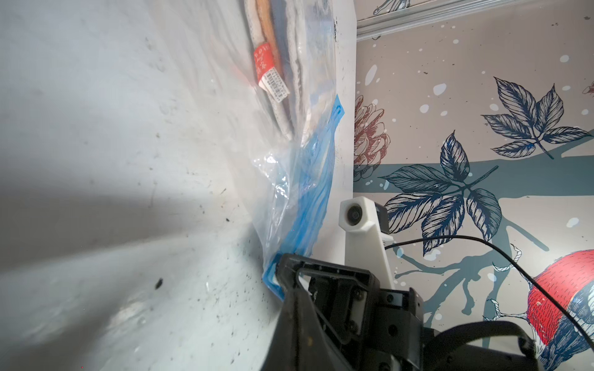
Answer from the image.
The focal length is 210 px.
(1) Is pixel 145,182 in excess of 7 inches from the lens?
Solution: no
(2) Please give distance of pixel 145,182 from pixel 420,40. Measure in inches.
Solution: approximately 32.1 inches
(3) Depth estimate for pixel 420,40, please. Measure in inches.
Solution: approximately 25.1 inches
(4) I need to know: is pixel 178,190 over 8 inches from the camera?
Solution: no
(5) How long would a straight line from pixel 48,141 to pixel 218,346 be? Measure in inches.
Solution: approximately 4.8 inches
